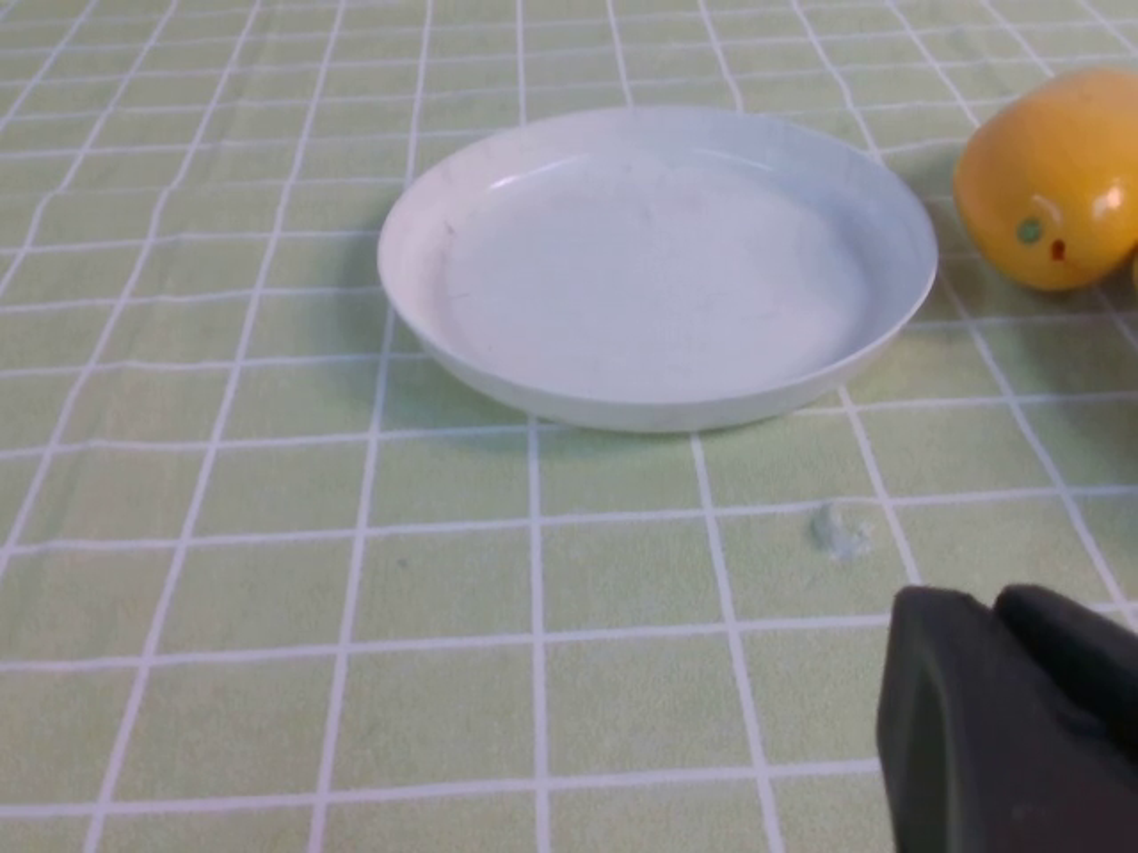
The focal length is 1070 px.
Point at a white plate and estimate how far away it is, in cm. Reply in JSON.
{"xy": [461, 340], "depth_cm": 35.3}
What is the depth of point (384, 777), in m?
0.242
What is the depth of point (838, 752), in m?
0.240
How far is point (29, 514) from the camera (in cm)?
30.9
